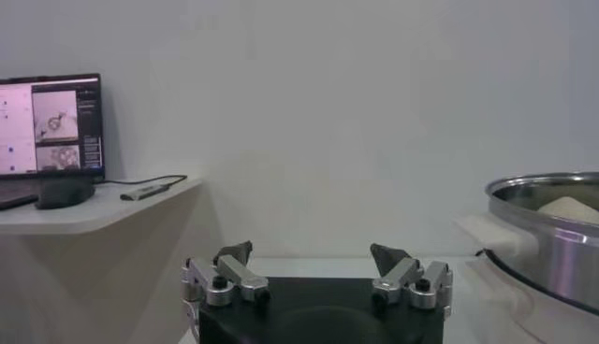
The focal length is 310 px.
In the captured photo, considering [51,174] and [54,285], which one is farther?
[54,285]

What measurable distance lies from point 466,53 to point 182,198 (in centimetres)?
70.6

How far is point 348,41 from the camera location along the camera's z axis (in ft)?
2.15

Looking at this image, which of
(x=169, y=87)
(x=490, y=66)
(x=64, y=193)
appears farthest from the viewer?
(x=169, y=87)

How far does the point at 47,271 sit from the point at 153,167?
0.43 m

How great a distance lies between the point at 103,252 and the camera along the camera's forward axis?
2.584 feet

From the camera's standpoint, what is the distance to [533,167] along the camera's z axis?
2.093 ft

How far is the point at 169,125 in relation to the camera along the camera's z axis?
72.6 centimetres

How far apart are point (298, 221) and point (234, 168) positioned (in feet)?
0.62

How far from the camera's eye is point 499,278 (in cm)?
31.9

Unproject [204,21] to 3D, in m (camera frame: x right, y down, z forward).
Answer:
(-0.213, -0.348, 0.688)

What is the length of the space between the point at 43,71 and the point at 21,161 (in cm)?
22.8

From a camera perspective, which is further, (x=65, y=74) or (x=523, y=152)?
(x=65, y=74)

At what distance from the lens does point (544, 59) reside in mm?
613

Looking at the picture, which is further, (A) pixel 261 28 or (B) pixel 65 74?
(B) pixel 65 74

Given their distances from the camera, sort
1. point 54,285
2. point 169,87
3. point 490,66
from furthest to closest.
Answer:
1. point 54,285
2. point 169,87
3. point 490,66

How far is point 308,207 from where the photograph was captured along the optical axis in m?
0.70

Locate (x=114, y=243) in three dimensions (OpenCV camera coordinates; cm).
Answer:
(-47.1, 16.9, 78.1)

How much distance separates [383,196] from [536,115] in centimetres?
35.0

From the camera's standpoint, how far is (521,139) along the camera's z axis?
63.5 cm

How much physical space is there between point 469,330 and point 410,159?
1.134 feet

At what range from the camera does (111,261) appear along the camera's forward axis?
2.582ft

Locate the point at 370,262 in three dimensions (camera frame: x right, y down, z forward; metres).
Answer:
(0.151, 0.182, 0.660)
